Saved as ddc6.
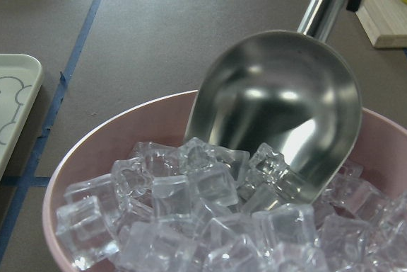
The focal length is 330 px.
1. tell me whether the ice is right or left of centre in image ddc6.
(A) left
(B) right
A
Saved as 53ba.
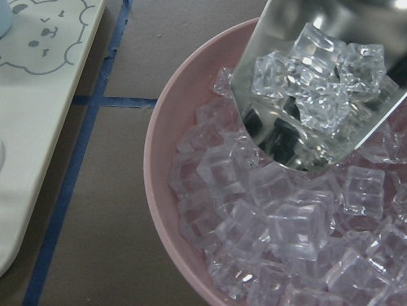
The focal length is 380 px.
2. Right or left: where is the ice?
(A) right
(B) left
A
